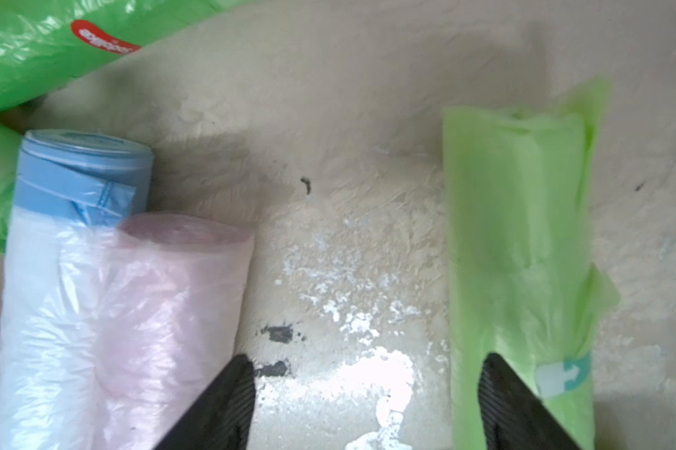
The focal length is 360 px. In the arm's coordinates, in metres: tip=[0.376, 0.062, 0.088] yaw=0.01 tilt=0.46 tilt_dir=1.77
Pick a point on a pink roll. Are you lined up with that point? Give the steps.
Pink roll: pixel (179, 259)
Spot straight below the gripper: (382, 297)
Offset right in the picture ≈ -0.069 m
Offset up in the picture ≈ 0.025 m
Picture right, in the arm's axes = (cos(yaw), sin(yaw)) = (cos(0.01), sin(0.01)) = (1.000, 0.010)
Picture up, in the arm's axes = (-sin(yaw), cos(yaw)) = (-0.010, 1.000)
Move = offset right × picture right + offset up × picture up = -0.069 × (1.000, 0.010) + 0.025 × (-0.010, 1.000) = (-0.069, 0.024) m
New position = tip + move = (0.376, 0.062) + (-0.069, 0.024) = (0.307, 0.086) m
Length of the move = √((-0.069)² + 0.024²) = 0.073 m
Lined up (within 0.02 m)? 0.073 ≥ 0.02, so no
